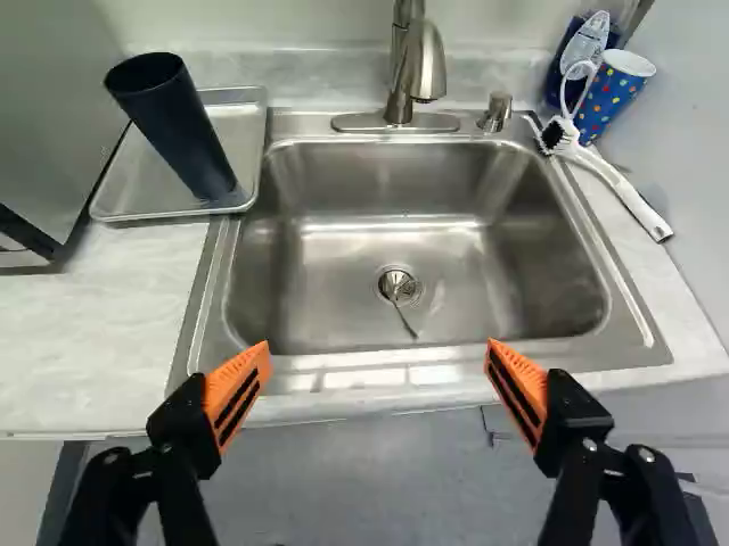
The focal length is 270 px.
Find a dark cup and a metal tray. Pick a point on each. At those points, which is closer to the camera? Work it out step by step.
Dark cup: pixel (165, 85), depth ≈ 28.4 cm
Metal tray: pixel (140, 188), depth ≈ 43.7 cm
Depths: 28.4 < 43.7
Closer: dark cup
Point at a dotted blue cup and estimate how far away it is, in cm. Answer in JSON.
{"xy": [623, 74], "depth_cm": 42.1}
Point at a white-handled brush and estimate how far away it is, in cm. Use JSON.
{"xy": [558, 139], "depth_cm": 49.1}
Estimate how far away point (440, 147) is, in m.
0.545
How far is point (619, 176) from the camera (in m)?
0.473
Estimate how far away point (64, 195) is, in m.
0.351
